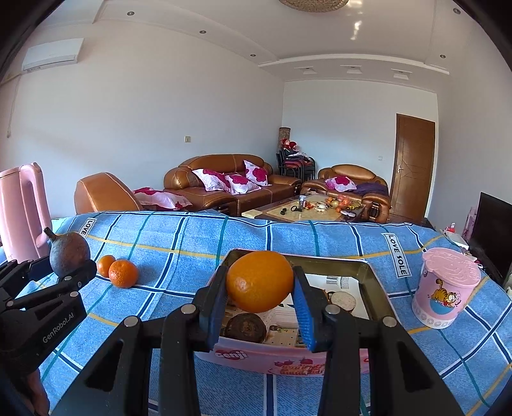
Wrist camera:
Seen from the camera, is the motion right or left when the hand shifts sideways from where the smaller orange near (123, 273) is to where the larger orange near (260, 279) is? -> right
Would the larger orange near (260, 279) need a longer hook than the smaller orange near (123, 273) to pull it in to the camera? -> no
Suppose the larger orange near (260, 279) is rotated so it points at the smaller orange near (123, 273). Does it then point left or right in the camera's view? -> left
